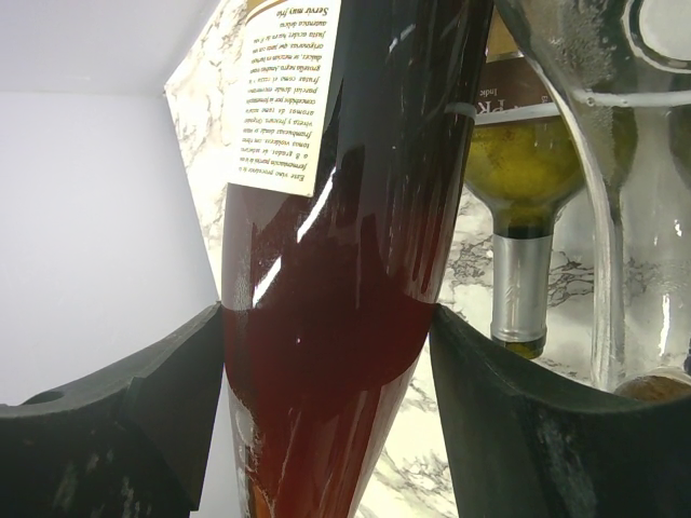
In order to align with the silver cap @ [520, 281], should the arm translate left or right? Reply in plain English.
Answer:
Should be right.
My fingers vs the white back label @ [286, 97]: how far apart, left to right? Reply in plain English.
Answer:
Close to 0.4 inches to the left.
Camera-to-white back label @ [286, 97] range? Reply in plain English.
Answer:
Maybe 4.1 inches.
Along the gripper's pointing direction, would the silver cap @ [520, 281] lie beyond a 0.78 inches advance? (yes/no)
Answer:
Yes.
